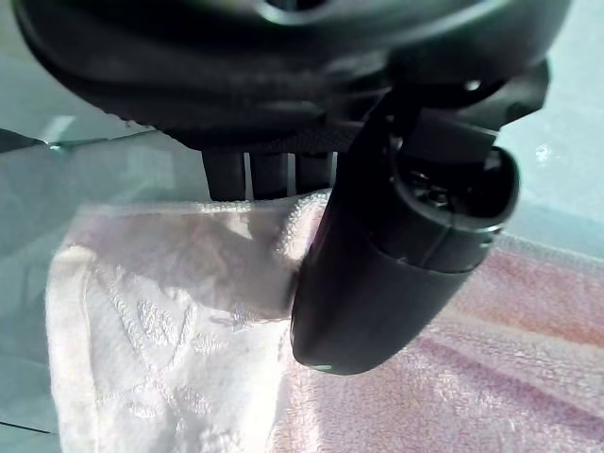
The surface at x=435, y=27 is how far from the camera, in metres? Maybe 0.038 metres.
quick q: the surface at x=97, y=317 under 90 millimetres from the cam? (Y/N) N
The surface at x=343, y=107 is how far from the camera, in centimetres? Roughly 5.4 centimetres from the viewpoint.
